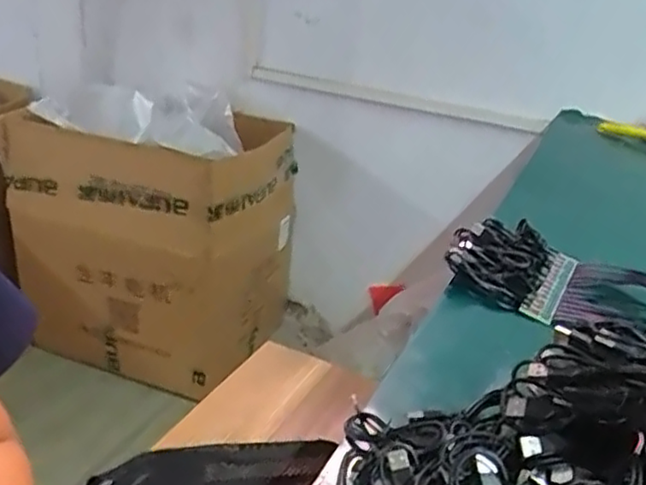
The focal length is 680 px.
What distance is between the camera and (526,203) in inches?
53.72

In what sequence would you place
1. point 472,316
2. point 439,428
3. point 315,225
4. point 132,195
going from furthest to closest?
point 315,225 > point 132,195 > point 472,316 > point 439,428

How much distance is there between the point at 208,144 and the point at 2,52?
0.650 meters

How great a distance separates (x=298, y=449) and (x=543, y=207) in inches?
33.76

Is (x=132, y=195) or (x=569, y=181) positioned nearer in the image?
(x=569, y=181)

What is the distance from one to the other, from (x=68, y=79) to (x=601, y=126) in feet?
4.126

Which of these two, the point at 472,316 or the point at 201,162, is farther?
the point at 201,162

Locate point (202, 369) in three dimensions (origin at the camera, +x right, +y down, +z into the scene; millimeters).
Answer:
(-267, 283, 1522)

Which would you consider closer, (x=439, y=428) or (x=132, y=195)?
(x=439, y=428)

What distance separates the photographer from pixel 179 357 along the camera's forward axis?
1515mm

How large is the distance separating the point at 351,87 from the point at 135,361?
2.528ft

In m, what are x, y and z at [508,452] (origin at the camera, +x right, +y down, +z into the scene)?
(0.112, 0.126, 0.408)

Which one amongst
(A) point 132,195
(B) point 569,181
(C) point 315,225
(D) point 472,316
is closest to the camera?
(D) point 472,316

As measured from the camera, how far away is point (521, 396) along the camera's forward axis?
42.8 cm

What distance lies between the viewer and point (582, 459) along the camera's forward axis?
399 mm

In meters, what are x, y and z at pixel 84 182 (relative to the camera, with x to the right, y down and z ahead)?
(-0.508, -0.127, 1.465)

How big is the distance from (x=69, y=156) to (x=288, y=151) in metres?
0.480

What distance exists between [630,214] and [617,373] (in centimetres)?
93.1

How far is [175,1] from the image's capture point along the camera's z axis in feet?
5.600

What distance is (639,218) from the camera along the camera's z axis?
1204mm

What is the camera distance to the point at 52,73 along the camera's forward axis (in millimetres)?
1731

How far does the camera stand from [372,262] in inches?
67.81

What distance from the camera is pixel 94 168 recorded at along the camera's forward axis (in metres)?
1.454
